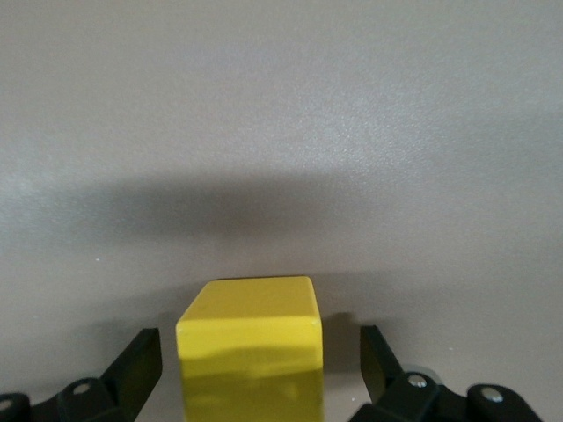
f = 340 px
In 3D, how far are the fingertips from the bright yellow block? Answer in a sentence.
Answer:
Distance from the claw tips to the bright yellow block is estimated at 4.7 centimetres.
